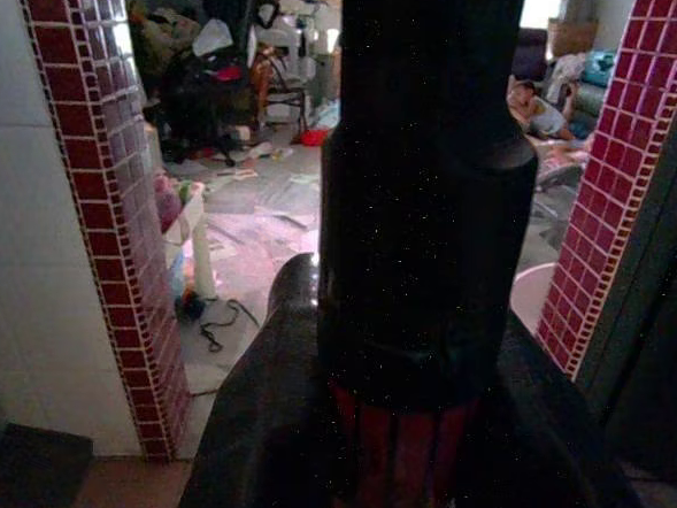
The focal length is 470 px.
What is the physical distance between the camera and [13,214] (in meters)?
0.717

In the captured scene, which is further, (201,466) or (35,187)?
(35,187)

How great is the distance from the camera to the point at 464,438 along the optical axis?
6.3 cm

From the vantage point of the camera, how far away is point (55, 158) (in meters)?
0.670

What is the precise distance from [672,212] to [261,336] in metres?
0.925

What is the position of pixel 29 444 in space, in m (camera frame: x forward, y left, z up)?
(0.939, 0.613, -0.378)

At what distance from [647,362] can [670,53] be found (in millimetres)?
569

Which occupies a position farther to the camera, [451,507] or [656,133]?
[656,133]

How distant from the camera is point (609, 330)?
91.5cm

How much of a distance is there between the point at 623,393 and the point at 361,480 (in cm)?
110.8

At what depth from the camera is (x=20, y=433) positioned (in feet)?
3.102

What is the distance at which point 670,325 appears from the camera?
2.795 ft

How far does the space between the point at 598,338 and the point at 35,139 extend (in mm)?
1036

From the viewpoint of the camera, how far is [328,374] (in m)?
0.062

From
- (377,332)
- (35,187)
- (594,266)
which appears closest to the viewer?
(377,332)

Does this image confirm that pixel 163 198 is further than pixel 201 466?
Yes

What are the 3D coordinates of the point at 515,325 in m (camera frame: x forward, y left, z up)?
(0.070, -0.027, -0.011)

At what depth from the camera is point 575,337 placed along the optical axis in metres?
0.957

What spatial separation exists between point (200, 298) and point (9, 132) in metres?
0.854

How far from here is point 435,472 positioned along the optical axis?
64 millimetres

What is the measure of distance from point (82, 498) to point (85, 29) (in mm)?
833

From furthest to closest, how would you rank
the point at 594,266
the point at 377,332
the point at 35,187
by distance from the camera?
the point at 594,266, the point at 35,187, the point at 377,332

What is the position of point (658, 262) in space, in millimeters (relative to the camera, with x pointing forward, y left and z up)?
(833, -581, -16)
